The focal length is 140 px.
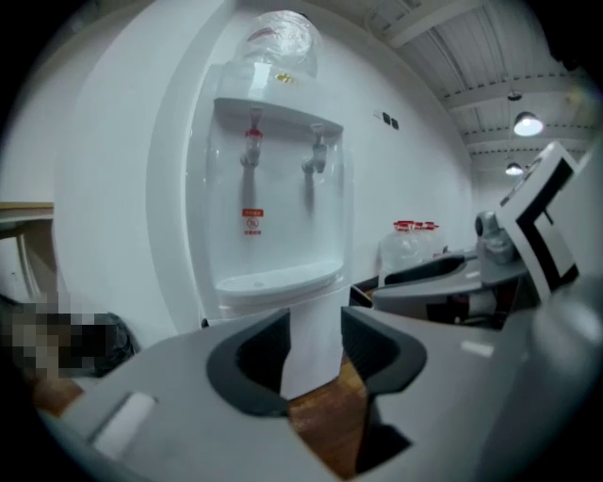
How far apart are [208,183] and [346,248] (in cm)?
26.2

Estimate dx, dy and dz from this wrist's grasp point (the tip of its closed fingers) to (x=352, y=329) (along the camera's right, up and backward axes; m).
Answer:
(0.028, -0.015, 0.017)

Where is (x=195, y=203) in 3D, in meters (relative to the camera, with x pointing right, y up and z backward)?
(-0.144, 0.045, -0.157)

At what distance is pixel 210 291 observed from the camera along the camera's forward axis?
0.578 feet

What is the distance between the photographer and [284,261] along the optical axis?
25.2cm

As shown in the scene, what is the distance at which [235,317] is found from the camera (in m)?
0.193

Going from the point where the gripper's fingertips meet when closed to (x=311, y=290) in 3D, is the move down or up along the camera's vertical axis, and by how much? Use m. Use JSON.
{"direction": "down", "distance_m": 0.040}

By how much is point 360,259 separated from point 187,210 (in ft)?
2.850

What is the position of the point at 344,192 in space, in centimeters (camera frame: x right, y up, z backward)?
(7.6, 8.9, -26.4)

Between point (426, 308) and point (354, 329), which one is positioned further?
point (354, 329)

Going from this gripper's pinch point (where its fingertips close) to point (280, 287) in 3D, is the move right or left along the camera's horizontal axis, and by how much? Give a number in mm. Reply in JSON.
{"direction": "left", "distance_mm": 45}

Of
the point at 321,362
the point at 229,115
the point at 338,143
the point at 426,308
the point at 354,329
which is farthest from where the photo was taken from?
the point at 321,362

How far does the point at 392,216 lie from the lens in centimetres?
93.8

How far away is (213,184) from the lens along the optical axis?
174 millimetres

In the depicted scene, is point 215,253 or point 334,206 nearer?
point 215,253

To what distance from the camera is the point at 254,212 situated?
220mm

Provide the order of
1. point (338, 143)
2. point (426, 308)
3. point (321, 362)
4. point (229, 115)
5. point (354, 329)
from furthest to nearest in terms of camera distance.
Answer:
point (321, 362)
point (338, 143)
point (229, 115)
point (354, 329)
point (426, 308)

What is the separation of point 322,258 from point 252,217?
153 millimetres

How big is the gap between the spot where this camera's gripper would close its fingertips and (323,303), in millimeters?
183

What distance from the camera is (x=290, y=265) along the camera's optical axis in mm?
257

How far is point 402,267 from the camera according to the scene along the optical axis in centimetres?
72.2

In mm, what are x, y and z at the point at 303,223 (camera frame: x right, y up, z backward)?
(-2, 27, -260)

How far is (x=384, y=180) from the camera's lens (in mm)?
870

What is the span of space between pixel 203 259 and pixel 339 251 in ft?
0.775

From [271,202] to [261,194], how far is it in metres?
0.022

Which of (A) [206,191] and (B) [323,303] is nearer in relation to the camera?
(A) [206,191]

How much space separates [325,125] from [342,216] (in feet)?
0.585
